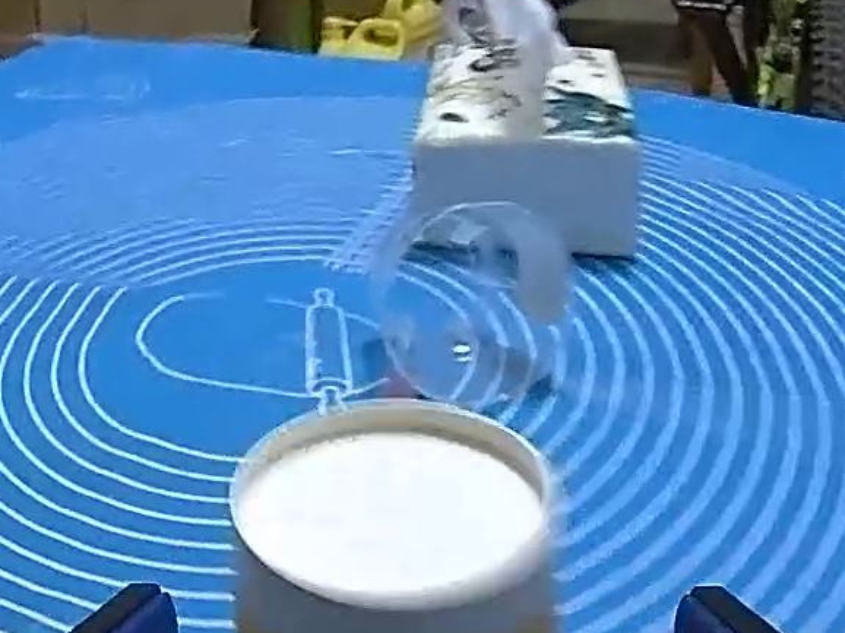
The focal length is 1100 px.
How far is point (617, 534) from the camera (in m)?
0.29
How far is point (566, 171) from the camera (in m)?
0.42
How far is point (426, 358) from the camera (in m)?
0.36
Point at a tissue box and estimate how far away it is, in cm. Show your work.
Pixel: (579, 176)
Endpoints: (414, 146), (639, 154)
Apparent size = √((639 − 414)² + (154 − 146)²) = 225 px
Physical size ≈ 8.7 cm
Depth = focal length × physical size / apparent size = 1100 × 8.7 / 225 = 42.5 cm
